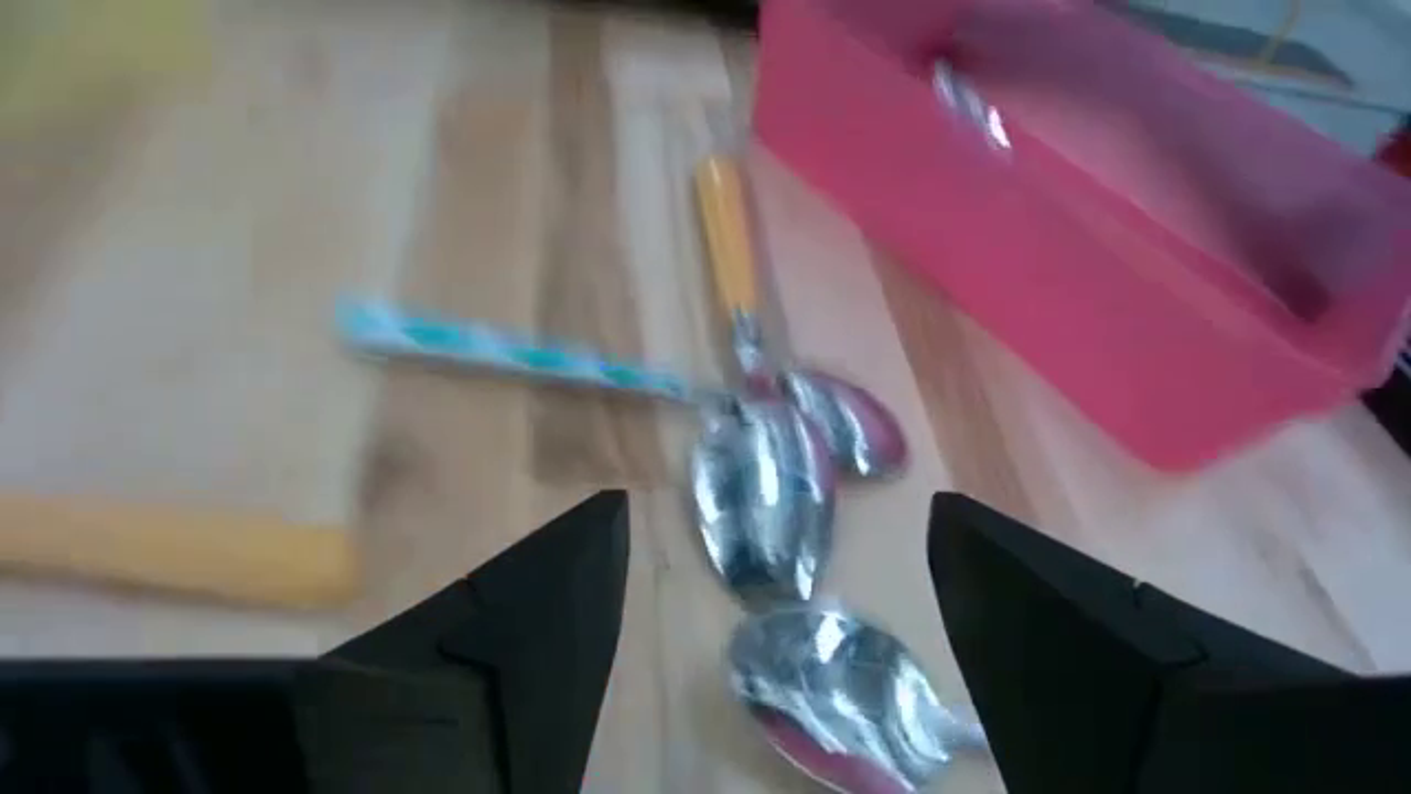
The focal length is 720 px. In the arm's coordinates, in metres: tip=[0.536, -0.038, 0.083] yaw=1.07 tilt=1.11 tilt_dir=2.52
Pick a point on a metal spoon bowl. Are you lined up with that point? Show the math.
Metal spoon bowl: at (834, 691)
Going straight down, the gripper lands at: (679, 704)
Gap right in the image ≈ 0.032 m
Gap up in the image ≈ -0.001 m
Image right, in the arm's axes = (cos(yaw), sin(yaw)) = (cos(1.07), sin(1.07)) = (0.480, 0.877)
Image up, in the arm's axes = (-sin(yaw), cos(yaw)) = (-0.877, 0.480)
Move = gap right · image right + gap up · image up = 0.032 · (0.480, 0.877) + (-0.001) · (-0.877, 0.480) = (0.016, 0.028) m
New position = tip + move = (0.536, -0.038) + (0.016, 0.028) = (0.552, -0.010) m
Length of the move = √(0.016² + 0.028²) = 0.032 m
Lined up (within 0.02 m)? 0.032 ≥ 0.02, so no
